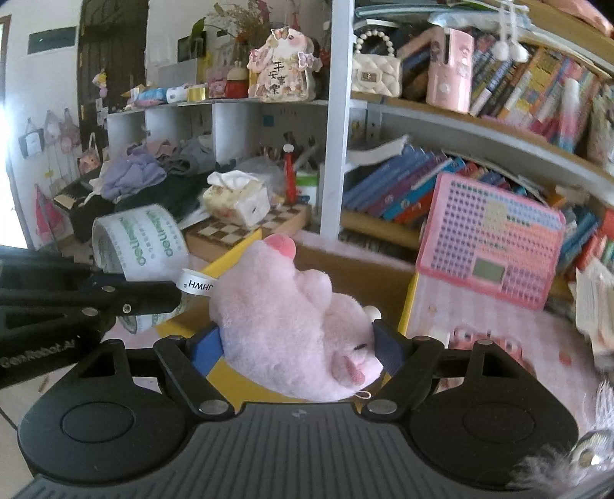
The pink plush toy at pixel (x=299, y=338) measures 55mm across.
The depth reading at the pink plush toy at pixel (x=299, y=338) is 118mm.
